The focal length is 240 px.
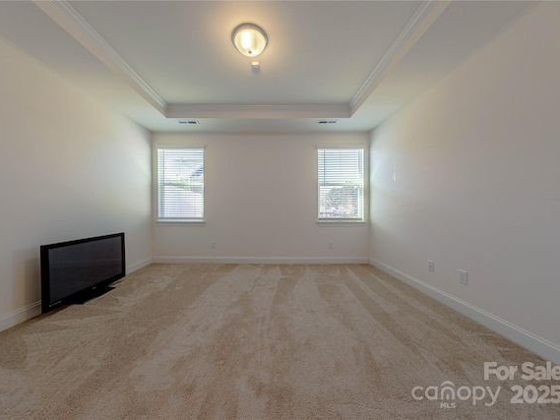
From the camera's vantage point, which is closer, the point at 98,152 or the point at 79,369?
the point at 79,369

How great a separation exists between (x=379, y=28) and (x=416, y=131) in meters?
1.48

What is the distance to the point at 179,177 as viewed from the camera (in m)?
4.55

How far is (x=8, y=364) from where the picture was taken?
1.56 meters

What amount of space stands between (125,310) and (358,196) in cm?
406

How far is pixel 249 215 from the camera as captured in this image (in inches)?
180

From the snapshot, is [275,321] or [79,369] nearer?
[79,369]

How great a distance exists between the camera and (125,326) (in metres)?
2.11

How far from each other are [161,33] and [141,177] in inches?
103

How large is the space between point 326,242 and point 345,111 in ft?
7.60

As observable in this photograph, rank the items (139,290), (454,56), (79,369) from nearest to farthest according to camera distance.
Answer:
(79,369), (454,56), (139,290)

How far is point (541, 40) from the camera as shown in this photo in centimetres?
176

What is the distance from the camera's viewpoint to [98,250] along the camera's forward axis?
2869 mm

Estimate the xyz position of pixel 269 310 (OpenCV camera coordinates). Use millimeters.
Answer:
(-119, 1047, 2483)

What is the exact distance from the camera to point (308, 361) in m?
1.66

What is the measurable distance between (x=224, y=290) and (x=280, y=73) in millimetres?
2791

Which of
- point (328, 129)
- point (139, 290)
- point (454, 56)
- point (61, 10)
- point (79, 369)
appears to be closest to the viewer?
point (79, 369)

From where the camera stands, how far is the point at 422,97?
10.0ft

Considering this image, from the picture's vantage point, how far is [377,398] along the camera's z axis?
1.35 metres

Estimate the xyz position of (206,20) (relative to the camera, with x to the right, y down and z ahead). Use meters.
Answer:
(-0.65, -1.65, 2.05)

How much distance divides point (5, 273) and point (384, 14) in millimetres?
3972

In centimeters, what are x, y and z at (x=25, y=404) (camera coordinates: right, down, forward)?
(-138, 105, 123)

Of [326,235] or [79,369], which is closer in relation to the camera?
[79,369]
